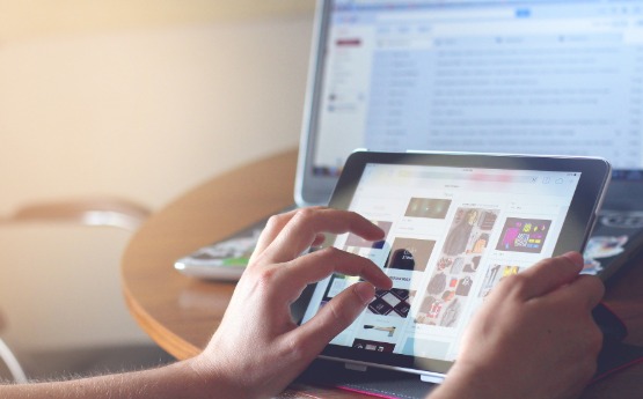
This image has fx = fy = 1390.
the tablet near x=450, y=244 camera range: 90.6 cm.
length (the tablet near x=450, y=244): 22.0 cm.
